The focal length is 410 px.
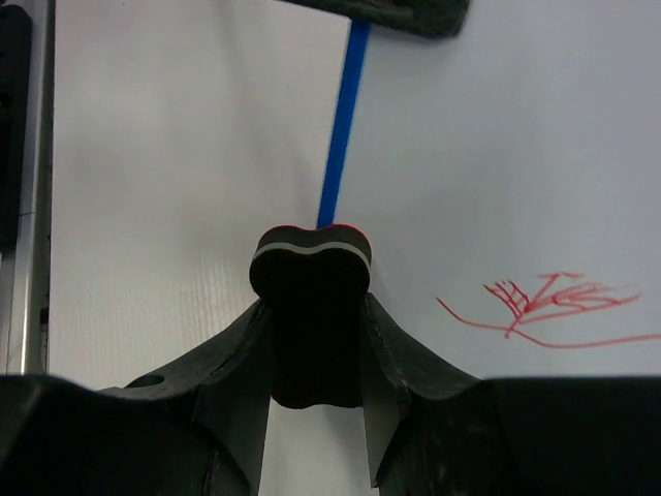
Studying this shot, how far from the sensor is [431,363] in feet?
0.28

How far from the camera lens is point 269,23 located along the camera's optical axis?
294 millimetres

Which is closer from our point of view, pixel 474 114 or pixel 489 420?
pixel 489 420

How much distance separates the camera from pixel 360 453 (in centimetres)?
19.6

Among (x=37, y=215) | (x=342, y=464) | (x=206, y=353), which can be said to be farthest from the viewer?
(x=37, y=215)

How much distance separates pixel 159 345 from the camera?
8.46 inches

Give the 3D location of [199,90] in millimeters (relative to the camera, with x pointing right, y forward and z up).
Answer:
(-89, 274, 108)

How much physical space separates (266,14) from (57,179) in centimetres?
18.3

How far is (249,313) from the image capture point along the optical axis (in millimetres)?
125

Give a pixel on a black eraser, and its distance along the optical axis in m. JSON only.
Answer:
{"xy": [310, 258], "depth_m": 0.129}

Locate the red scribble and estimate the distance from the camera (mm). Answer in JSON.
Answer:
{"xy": [547, 305], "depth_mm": 219}

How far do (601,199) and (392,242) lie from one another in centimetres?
12.8

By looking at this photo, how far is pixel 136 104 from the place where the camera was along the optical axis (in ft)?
0.89

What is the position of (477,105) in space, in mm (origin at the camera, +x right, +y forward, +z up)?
(95, 266, 95)

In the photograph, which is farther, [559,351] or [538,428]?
[559,351]

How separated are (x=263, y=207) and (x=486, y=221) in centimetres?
13.1

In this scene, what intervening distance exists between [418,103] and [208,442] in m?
0.25

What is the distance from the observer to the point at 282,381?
0.477 feet

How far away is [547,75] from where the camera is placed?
0.27 m
